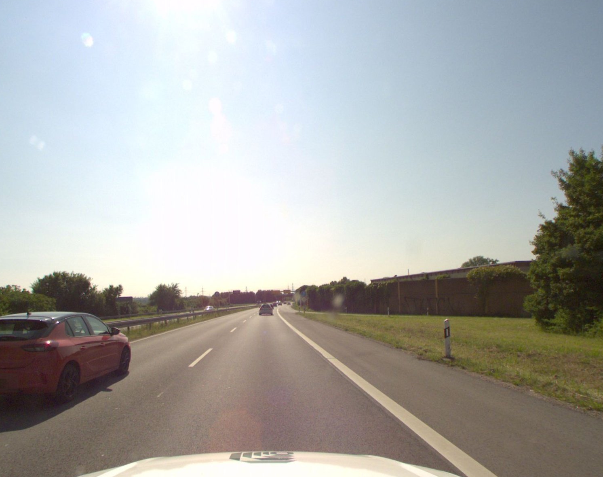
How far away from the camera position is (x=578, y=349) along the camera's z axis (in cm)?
1397

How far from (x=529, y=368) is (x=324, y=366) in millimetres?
4819

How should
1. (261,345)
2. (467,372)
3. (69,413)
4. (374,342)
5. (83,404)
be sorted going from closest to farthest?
1. (69,413)
2. (83,404)
3. (467,372)
4. (261,345)
5. (374,342)

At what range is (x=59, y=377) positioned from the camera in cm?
525

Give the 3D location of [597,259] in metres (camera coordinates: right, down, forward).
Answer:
(15.84, 1.31, 23.45)

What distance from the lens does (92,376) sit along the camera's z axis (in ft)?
21.1

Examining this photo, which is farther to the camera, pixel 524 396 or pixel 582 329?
pixel 582 329

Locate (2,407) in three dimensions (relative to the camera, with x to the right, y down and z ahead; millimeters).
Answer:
(-3500, 1906, 3957)

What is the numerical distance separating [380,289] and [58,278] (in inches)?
2009

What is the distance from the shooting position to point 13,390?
13.6ft

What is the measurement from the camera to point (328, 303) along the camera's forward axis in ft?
240

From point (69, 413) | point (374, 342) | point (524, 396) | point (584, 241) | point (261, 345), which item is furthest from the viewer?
point (584, 241)

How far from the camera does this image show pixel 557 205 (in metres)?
29.9

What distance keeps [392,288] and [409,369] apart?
49847mm

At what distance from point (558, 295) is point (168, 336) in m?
23.6

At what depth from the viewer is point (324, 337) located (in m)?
17.2

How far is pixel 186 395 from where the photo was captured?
597 cm

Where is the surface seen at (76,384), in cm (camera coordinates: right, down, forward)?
(-374, 235, 583)

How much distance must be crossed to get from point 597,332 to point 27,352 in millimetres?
25443

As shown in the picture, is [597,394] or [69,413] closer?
[69,413]

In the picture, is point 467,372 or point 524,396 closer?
point 524,396

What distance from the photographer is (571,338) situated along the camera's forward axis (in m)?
20.3

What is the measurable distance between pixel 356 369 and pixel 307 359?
188cm
